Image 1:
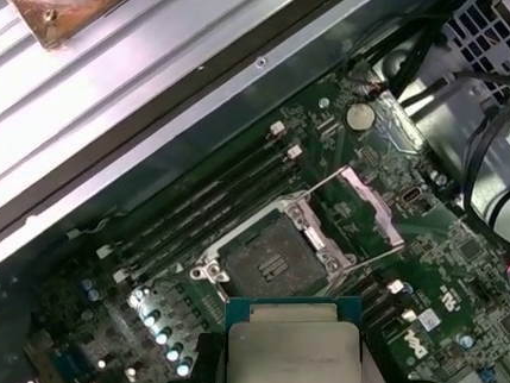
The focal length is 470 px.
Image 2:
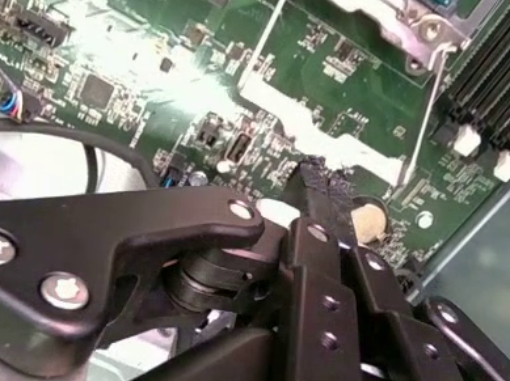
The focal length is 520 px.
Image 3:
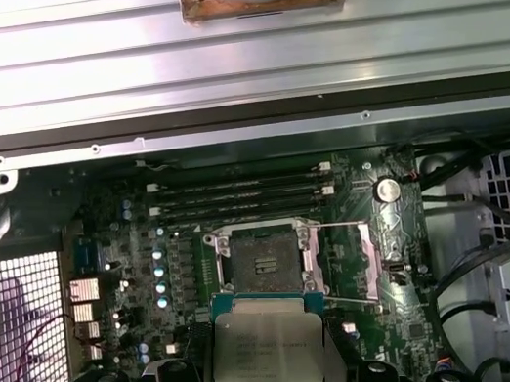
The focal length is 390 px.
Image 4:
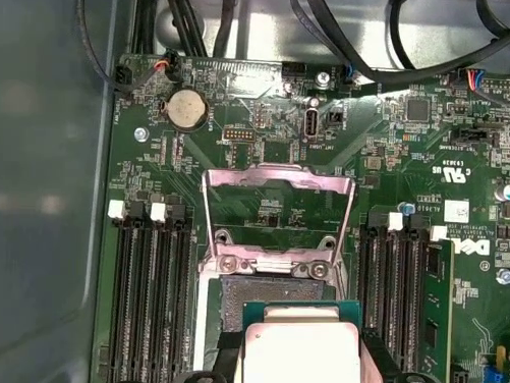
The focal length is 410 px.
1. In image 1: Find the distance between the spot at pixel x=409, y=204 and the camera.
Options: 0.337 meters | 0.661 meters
0.337 meters
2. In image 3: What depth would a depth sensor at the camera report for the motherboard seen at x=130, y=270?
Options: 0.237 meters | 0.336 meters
0.336 meters
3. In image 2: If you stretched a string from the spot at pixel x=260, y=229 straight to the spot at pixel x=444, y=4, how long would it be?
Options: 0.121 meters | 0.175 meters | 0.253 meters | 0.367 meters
0.121 meters
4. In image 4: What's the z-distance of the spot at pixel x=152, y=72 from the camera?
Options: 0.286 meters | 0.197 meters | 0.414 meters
0.197 meters
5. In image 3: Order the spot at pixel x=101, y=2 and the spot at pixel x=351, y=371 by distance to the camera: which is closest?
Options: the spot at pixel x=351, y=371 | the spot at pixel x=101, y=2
the spot at pixel x=351, y=371
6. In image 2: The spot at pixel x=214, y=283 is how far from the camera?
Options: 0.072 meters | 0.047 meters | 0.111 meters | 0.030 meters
0.111 meters
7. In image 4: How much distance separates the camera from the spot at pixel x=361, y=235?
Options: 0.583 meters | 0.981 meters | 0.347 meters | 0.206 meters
0.206 meters
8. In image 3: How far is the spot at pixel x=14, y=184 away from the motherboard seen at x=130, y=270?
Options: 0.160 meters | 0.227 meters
0.160 meters
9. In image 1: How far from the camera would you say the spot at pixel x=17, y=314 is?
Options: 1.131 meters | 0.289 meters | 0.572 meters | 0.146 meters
0.289 meters
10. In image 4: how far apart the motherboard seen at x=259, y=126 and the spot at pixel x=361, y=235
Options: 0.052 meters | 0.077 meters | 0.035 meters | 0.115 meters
0.077 meters
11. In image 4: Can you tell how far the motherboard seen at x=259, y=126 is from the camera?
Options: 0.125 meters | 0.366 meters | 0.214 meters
0.214 meters
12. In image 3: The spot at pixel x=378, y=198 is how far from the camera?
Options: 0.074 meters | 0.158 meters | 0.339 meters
0.339 meters
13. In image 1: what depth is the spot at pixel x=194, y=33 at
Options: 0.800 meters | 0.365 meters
0.365 meters
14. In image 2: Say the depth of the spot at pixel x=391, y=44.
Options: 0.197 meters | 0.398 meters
0.197 meters
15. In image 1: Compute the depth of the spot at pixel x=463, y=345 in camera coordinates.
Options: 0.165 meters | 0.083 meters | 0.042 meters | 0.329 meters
0.329 meters
